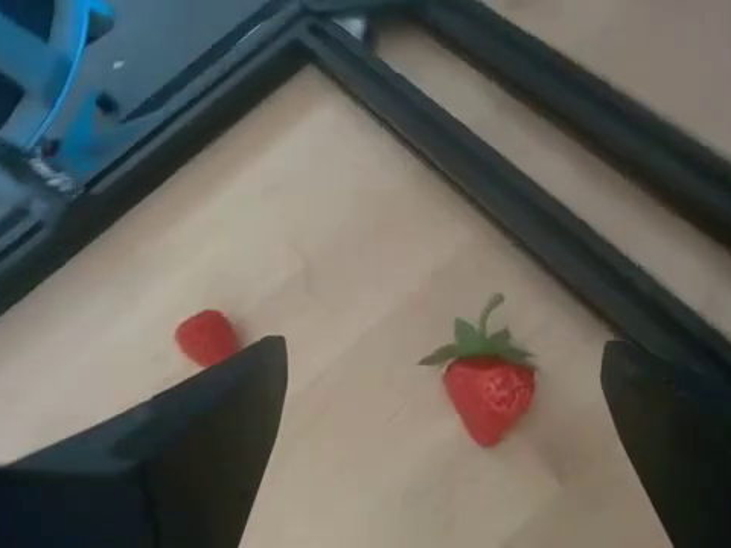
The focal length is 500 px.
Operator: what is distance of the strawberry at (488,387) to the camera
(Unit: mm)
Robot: ~175 millimeters
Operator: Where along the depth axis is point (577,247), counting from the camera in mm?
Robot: ~193 millimeters
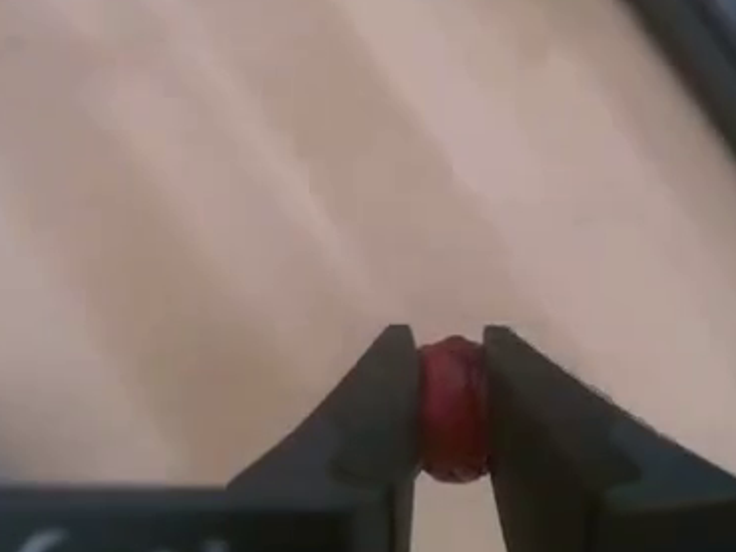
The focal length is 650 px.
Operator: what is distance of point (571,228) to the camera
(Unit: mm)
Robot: ~252 millimeters
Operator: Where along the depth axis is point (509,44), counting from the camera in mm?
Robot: ~255 millimeters
